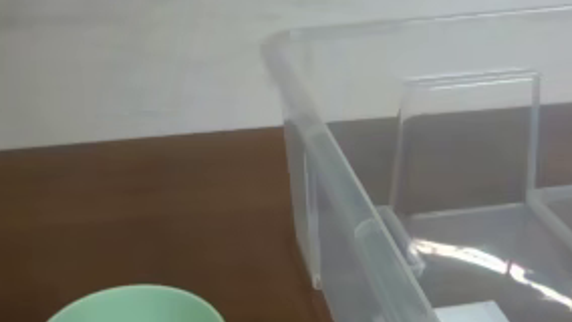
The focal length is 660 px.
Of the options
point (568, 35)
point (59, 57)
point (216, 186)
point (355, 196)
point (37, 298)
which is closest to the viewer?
point (355, 196)

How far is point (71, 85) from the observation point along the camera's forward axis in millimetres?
590

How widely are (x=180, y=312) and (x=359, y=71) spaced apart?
8.81 inches

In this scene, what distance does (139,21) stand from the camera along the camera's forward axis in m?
0.58

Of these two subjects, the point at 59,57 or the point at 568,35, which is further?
the point at 59,57

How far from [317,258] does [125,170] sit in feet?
0.78

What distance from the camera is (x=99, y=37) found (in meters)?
0.58

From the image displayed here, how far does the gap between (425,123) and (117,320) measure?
0.26 m

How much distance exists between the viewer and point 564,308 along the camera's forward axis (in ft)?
1.24

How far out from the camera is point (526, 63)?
1.471ft

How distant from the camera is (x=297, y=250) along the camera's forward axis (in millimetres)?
443

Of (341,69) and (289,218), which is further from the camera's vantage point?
(289,218)

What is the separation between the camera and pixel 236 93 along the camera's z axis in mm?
616

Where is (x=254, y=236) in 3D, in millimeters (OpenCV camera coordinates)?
(-23, 54, 460)

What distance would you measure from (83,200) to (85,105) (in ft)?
0.40

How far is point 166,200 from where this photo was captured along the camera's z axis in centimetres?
51.2

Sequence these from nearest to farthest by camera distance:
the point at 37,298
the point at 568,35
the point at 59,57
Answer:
the point at 37,298 < the point at 568,35 < the point at 59,57

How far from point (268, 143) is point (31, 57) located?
0.743 feet

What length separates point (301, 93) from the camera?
32.9 centimetres

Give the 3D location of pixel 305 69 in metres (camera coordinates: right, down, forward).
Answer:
(0.011, -0.057, 0.426)

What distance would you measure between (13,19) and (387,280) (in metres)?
0.48

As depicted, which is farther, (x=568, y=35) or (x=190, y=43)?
(x=190, y=43)

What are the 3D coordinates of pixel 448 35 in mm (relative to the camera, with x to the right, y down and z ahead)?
(101, -79, 435)
